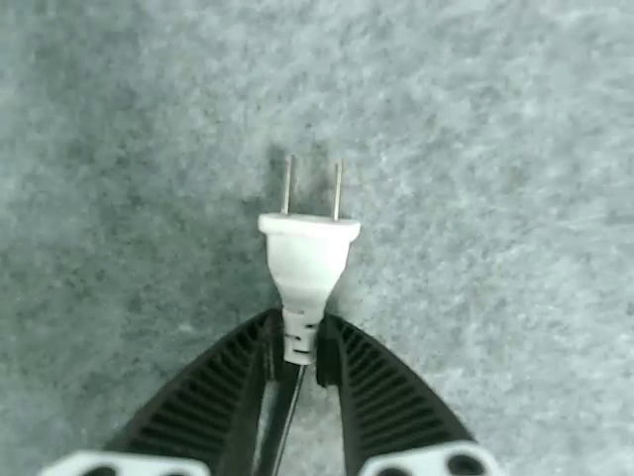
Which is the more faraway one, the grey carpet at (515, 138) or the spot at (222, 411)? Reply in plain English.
Between the grey carpet at (515, 138) and the spot at (222, 411), the more distant from the lens is the grey carpet at (515, 138).
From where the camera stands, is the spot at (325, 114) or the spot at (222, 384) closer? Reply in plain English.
Between the spot at (325, 114) and the spot at (222, 384), the lens is nearest to the spot at (222, 384).
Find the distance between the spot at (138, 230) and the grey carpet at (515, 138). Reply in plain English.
The straight-line distance between the spot at (138, 230) and the grey carpet at (515, 138) is 0.123 m.
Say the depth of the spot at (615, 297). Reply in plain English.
The camera depth at the spot at (615, 297) is 0.132 m.
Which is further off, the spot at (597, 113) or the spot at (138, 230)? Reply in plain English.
Measured from the camera, the farther of the spot at (597, 113) and the spot at (138, 230) is the spot at (138, 230).
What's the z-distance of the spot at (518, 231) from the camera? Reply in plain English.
Looking through the camera, the spot at (518, 231) is about 0.133 m away.
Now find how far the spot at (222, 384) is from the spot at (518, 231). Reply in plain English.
The vector from the spot at (518, 231) to the spot at (222, 384) has a length of 0.093 m.
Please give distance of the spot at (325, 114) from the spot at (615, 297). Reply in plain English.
The actual distance between the spot at (325, 114) and the spot at (615, 297) is close to 0.102 m.
